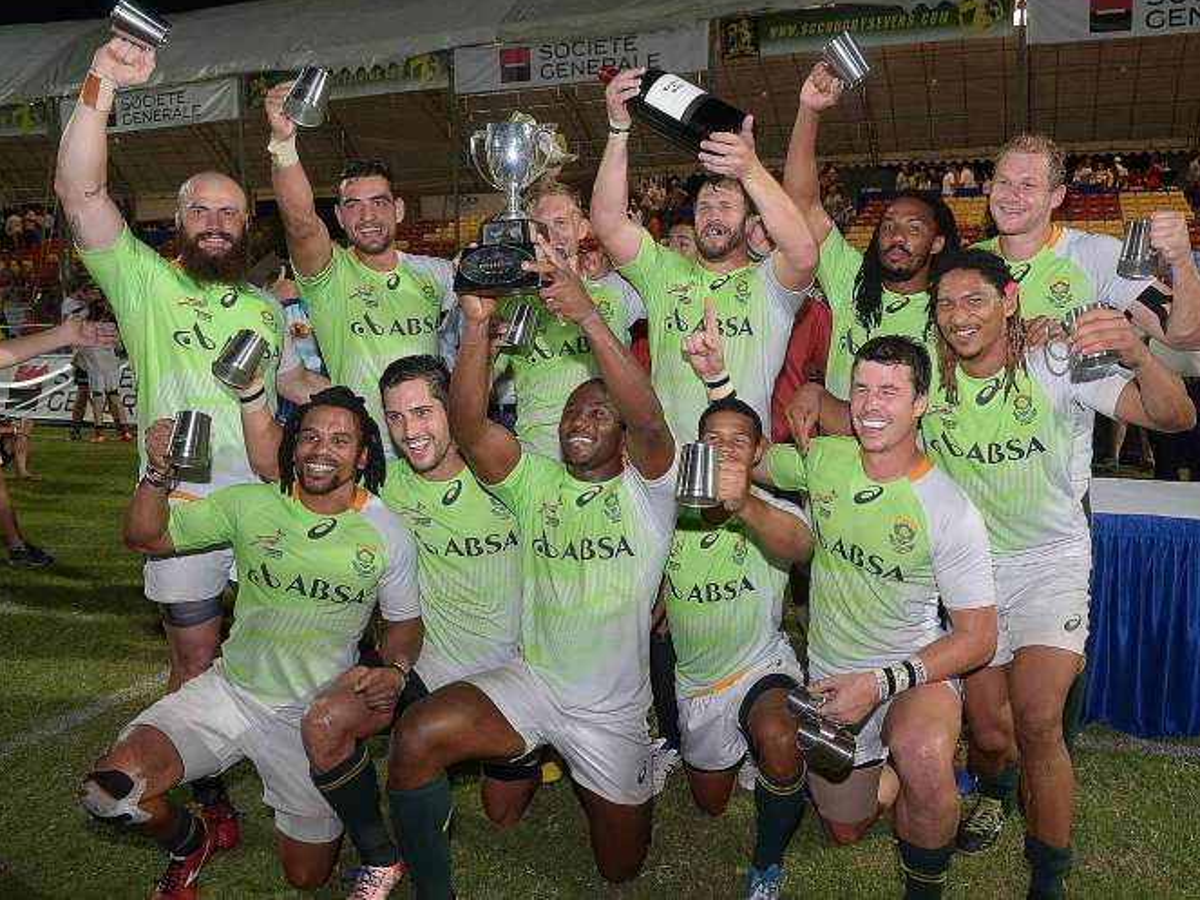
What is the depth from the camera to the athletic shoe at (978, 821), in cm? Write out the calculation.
Edge pixels: (980, 796), (980, 852)
Physical span parallel to the image plane ≈ 20.5 cm
Apparent span = 852 - 796 = 56 px
Focal length ≈ 1110 px
Distance from the camera = focal length × physical span / apparent span = 1110 × 20.5 / 56 = 406.3 cm
